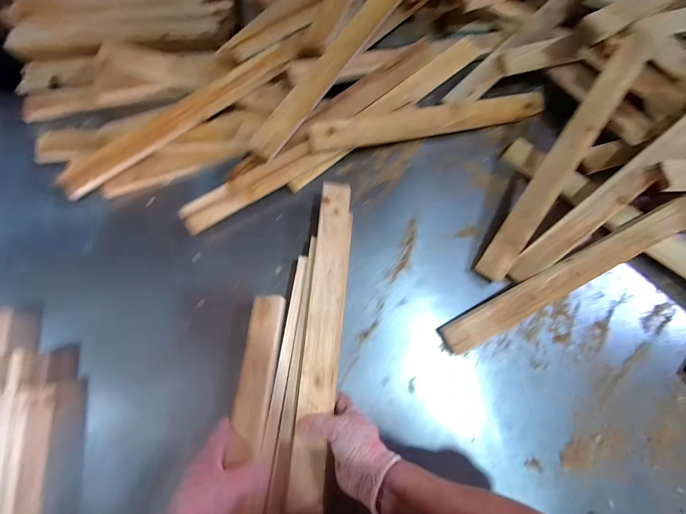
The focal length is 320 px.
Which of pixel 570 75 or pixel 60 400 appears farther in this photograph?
pixel 570 75

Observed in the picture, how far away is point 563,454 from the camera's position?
51.4 centimetres

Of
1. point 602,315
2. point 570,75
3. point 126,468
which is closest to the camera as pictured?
point 126,468

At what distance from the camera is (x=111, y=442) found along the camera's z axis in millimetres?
524

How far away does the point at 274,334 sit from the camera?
0.509 meters

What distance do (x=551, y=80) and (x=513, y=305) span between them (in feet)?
1.764

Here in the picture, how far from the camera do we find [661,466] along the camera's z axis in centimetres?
50.1

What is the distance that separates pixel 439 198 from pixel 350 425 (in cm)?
43.7

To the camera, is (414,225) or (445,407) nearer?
(445,407)

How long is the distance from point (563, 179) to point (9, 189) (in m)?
1.074

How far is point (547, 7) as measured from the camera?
712 millimetres

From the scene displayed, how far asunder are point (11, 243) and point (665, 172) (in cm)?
119.6

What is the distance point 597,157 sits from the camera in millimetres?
633

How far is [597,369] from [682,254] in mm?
265

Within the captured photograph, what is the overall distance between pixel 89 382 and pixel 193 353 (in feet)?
0.589

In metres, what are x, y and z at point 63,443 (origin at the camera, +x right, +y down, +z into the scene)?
(-0.458, 0.305, 0.518)

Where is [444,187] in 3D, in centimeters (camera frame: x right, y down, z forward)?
(20.6, -14.1, 63.8)

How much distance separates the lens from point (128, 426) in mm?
531

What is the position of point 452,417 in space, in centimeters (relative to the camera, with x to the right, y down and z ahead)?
(18.5, 27.1, 53.3)

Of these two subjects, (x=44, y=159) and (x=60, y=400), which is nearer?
(x=60, y=400)

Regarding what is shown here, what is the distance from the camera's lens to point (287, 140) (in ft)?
1.934

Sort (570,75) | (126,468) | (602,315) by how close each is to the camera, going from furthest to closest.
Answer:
(570,75), (602,315), (126,468)

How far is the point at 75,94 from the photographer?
64.7cm
